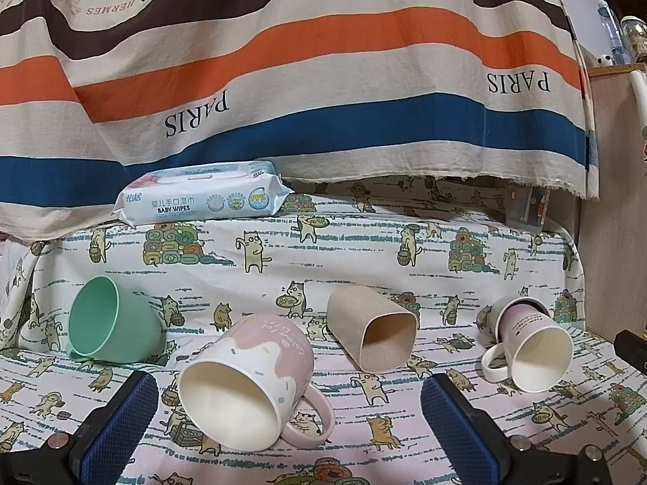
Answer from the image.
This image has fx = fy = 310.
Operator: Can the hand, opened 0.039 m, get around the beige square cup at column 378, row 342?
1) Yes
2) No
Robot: 2) No
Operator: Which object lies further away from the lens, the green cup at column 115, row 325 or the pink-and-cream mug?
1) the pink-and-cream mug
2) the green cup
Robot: 2) the green cup
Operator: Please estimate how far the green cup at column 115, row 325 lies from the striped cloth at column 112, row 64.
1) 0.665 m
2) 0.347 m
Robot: 2) 0.347 m
